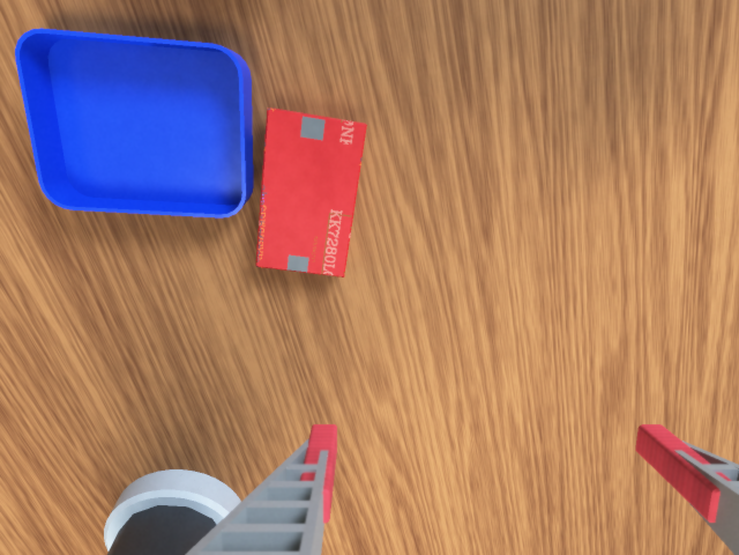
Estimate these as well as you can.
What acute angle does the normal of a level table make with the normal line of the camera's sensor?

22°

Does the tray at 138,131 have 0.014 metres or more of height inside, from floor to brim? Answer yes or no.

yes

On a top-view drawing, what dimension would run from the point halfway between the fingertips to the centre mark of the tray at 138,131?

0.153 metres

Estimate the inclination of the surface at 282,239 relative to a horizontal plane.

0°

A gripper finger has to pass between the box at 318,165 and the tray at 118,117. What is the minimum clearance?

0.006 metres

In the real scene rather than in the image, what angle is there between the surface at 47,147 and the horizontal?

90°

